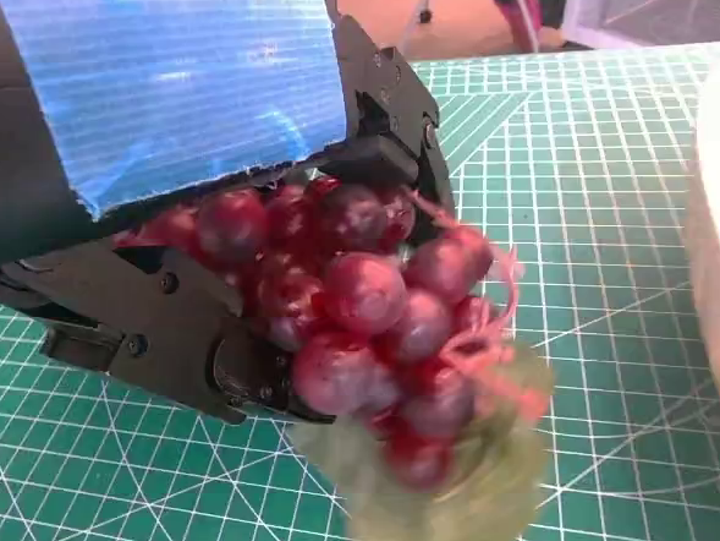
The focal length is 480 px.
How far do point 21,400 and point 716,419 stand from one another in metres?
0.21

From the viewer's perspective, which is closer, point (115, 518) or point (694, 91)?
point (115, 518)

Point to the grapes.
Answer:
(371,316)

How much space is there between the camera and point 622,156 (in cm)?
20.8

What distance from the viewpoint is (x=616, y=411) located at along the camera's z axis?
0.13 metres

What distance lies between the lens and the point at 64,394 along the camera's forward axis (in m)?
0.16

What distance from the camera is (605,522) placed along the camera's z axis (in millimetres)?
114

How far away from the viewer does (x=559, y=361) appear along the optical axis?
0.14 m

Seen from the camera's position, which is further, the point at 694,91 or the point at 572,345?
the point at 694,91

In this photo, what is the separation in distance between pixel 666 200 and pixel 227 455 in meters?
0.18

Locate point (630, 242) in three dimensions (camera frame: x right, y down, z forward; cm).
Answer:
(9.7, -1.0, 17.4)

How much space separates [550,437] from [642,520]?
0.087 feet

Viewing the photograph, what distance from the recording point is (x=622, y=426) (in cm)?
12.9

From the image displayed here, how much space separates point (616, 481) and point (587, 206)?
10.8cm

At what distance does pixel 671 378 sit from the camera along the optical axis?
0.448 ft

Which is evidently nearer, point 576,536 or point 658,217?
point 576,536

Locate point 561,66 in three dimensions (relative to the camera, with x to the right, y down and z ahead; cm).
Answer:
(11.1, -11.3, 26.8)

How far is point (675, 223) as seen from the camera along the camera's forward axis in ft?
0.58
